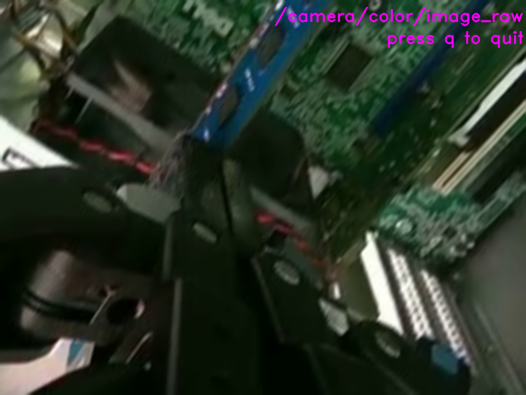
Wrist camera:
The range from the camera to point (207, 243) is twelve centimetres.
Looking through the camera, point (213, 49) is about thirty-five centimetres away.
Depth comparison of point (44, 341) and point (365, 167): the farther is point (365, 167).
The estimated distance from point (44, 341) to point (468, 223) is thirty-two centimetres.
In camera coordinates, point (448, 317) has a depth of thirty-five centimetres.
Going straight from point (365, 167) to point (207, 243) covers twenty-three centimetres.
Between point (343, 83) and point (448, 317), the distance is twelve centimetres.
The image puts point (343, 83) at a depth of thirty-six centimetres.
